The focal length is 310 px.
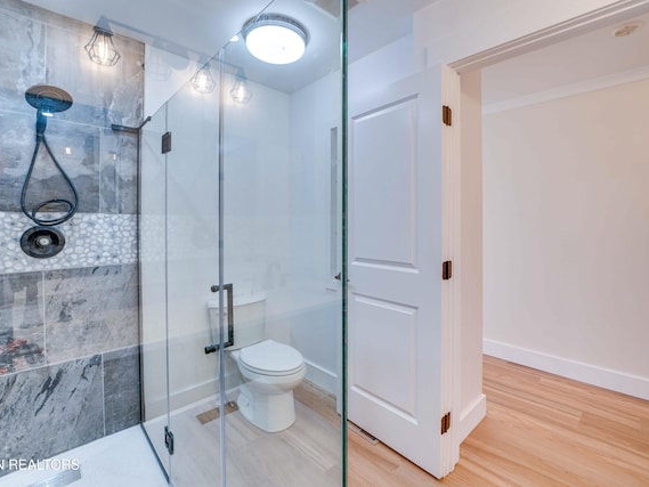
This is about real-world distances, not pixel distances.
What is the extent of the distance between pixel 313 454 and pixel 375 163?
4.66 feet

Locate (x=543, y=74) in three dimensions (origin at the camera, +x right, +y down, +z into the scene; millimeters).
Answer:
(1596, -1227, 2194)

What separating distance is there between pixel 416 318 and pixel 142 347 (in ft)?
5.27

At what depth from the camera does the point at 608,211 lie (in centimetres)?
221

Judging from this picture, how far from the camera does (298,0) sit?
49.6 inches

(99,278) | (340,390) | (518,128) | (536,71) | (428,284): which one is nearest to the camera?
(340,390)

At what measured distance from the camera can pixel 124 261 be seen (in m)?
1.89

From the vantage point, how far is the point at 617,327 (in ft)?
7.12

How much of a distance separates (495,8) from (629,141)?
168cm

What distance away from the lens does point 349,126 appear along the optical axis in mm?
1861

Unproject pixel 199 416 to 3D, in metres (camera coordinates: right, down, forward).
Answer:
(-0.63, 0.87, 1.62)

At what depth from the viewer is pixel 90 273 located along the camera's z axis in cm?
179

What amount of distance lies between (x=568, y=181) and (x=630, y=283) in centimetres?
85

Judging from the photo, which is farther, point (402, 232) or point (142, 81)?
point (142, 81)

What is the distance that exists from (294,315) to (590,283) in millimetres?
2305

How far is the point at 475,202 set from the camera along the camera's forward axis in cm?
178

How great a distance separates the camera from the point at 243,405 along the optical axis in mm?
1505

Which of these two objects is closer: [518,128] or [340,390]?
[340,390]

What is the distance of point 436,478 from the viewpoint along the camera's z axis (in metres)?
1.48

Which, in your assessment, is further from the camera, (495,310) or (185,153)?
(495,310)

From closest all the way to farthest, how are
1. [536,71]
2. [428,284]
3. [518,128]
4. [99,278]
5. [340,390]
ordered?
[340,390], [428,284], [99,278], [536,71], [518,128]

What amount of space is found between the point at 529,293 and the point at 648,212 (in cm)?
97

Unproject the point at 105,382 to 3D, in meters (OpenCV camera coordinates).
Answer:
(-1.22, 0.78, 1.83)
